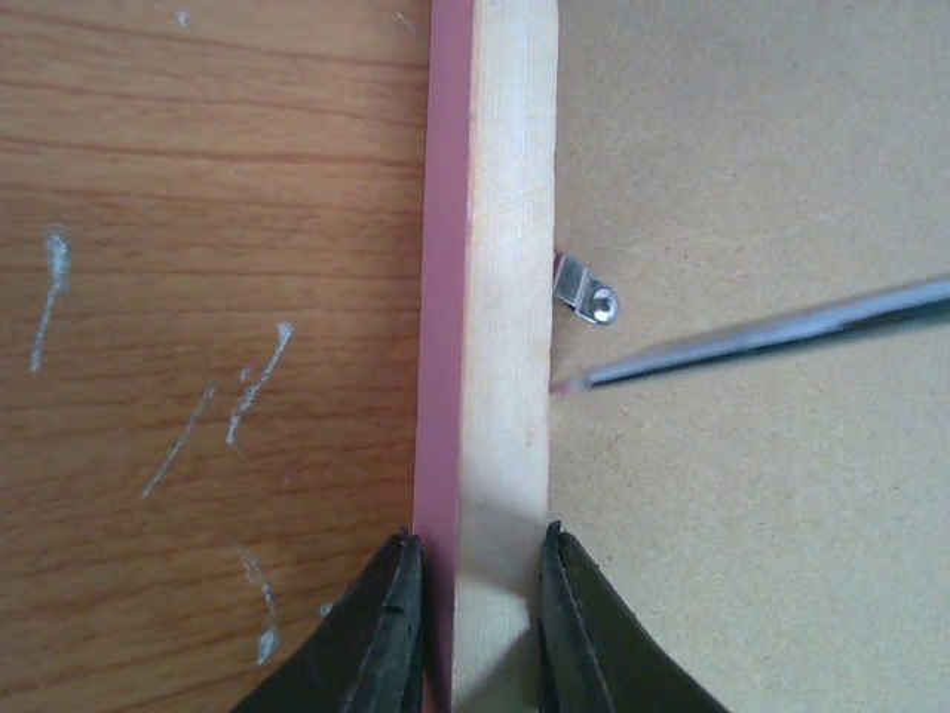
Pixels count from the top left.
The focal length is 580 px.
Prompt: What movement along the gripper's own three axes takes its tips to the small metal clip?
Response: Right 2.1 cm, up 3.7 cm and forward 3.1 cm.

